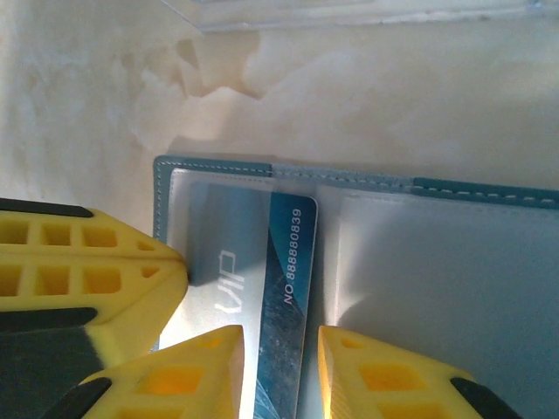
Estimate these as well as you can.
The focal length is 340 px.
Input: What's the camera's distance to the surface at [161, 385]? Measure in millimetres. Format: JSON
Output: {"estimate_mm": 70}
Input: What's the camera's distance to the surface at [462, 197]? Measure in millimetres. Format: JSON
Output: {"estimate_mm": 80}
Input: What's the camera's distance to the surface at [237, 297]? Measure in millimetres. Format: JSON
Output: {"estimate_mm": 114}
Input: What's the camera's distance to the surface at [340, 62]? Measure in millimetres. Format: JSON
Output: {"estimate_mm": 93}
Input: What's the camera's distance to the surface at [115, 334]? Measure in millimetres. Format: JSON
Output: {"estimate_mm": 90}
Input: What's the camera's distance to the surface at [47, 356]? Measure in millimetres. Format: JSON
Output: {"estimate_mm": 83}
